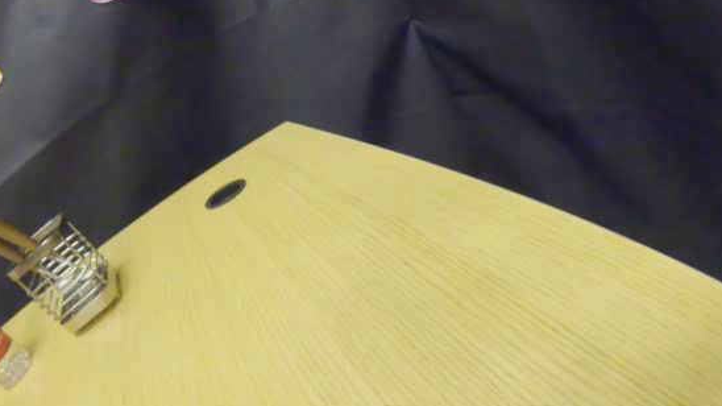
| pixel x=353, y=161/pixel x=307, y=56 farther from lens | Pixel x=307, y=56 |
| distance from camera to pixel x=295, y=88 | 78.0 cm |
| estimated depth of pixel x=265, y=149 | 54.3 cm |
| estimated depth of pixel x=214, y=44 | 69.2 cm |
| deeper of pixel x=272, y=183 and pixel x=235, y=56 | Pixel x=235, y=56 |
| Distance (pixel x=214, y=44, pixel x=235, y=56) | 4.8 cm |
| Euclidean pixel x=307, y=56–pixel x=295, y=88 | 7.9 cm |
